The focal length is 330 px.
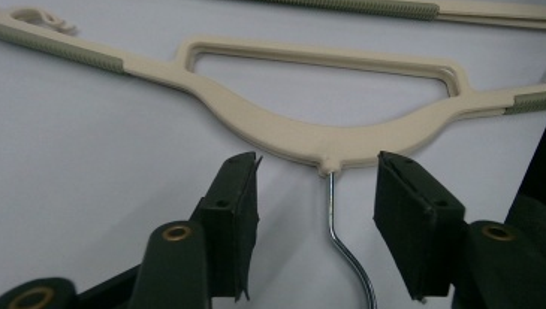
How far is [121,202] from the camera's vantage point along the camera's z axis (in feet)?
0.44

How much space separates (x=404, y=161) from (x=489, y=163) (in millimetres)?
96

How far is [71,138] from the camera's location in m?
0.15

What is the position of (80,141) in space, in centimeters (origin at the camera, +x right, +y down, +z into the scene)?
(-8.5, -0.6, 14.6)

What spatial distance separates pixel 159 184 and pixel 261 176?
1.70 inches

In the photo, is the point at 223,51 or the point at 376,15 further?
the point at 376,15

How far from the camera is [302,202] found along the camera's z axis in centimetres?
14.0

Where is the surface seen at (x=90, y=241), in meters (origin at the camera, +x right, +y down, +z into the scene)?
(-0.070, 0.033, 0.125)

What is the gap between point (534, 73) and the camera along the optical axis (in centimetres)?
19.3

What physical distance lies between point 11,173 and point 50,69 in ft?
0.19

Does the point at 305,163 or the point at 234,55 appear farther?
the point at 234,55

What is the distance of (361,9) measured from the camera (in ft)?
0.68

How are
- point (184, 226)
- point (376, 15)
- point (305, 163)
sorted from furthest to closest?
point (376, 15)
point (305, 163)
point (184, 226)

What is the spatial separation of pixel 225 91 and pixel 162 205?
0.206 feet

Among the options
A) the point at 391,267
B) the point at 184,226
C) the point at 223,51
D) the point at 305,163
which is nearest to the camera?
the point at 184,226

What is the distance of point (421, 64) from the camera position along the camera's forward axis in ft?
0.59

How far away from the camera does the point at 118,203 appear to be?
133mm

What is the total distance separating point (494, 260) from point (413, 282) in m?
0.02

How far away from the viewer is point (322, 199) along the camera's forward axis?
14.1cm

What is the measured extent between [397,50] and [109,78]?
16.1cm

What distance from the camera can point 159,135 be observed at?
151 mm

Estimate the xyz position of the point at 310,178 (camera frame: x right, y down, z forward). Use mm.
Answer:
(17, 11, 146)
